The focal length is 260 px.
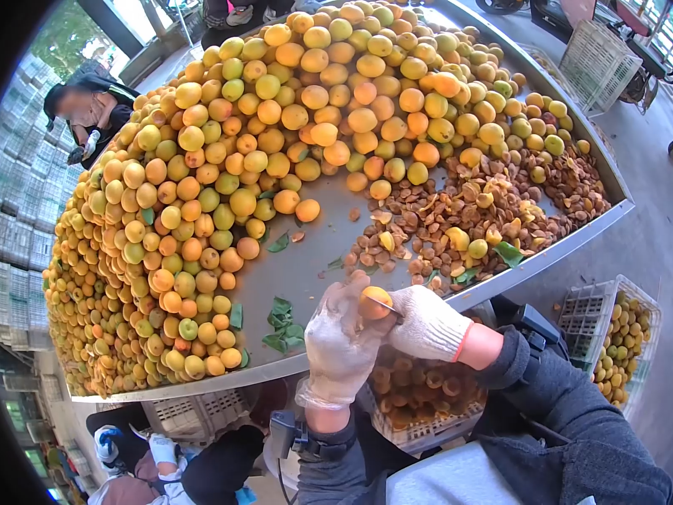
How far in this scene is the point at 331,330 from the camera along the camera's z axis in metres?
0.24

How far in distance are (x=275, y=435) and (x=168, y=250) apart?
0.34 metres

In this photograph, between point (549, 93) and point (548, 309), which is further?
point (548, 309)

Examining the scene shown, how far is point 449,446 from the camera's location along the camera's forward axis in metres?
0.43

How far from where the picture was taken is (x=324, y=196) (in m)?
0.48

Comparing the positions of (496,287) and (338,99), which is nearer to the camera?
(496,287)

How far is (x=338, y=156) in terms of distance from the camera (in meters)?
0.43

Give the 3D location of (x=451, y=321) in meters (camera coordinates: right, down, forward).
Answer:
(0.121, 0.074, 0.249)

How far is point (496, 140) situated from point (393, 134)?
0.19 m

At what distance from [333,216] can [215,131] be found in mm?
266

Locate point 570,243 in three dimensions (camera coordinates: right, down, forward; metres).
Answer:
(0.395, -0.017, 0.306)

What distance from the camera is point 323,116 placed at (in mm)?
402

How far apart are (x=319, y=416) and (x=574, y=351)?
775mm

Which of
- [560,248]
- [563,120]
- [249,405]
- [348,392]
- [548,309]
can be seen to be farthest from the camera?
[249,405]

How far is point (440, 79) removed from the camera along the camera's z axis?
0.34m

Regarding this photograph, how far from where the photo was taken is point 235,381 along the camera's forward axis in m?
0.38

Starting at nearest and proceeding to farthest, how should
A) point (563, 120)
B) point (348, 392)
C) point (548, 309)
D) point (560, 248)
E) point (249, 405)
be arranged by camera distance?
1. point (348, 392)
2. point (560, 248)
3. point (563, 120)
4. point (548, 309)
5. point (249, 405)

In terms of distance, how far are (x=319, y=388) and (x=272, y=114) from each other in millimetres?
407

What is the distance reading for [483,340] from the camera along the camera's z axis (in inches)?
9.39

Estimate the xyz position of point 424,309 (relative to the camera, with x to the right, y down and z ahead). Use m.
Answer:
(0.092, 0.060, 0.258)

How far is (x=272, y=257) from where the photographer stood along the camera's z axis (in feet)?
1.56

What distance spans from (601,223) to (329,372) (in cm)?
54.8
